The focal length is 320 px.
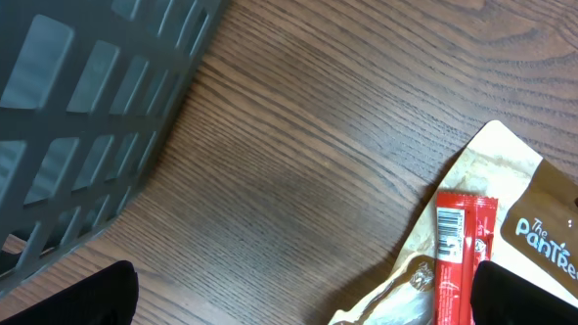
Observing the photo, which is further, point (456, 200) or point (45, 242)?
point (456, 200)

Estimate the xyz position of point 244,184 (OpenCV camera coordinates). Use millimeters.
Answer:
(-32, 16, 232)

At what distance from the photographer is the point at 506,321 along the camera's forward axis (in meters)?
0.074

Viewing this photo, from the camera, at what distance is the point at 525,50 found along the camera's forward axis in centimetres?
20.4

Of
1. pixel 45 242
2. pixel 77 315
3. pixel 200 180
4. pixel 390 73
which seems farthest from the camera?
pixel 200 180

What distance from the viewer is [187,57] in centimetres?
19.8

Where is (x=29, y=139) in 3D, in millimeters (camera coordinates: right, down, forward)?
(-79, -7, 99)

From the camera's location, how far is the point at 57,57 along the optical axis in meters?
0.095

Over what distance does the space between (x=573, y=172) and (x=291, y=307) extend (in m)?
0.218

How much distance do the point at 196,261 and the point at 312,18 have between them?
19.6 centimetres

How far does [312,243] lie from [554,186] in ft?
0.544

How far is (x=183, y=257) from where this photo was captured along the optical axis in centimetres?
24.2

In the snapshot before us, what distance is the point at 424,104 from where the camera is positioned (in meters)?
0.214

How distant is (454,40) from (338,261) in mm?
172

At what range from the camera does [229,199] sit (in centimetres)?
23.4

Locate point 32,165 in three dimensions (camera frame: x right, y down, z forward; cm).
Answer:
(-8.4, 0.1, 10.6)

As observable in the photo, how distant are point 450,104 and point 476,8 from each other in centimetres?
6.5

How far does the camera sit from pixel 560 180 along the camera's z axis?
0.203 m

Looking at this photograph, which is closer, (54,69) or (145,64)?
(54,69)

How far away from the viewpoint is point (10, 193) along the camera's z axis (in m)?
0.102

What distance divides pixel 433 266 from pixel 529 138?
0.109 metres

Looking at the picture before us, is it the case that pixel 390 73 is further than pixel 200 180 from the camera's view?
No

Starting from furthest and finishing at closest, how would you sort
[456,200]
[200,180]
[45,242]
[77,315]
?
1. [200,180]
2. [456,200]
3. [45,242]
4. [77,315]
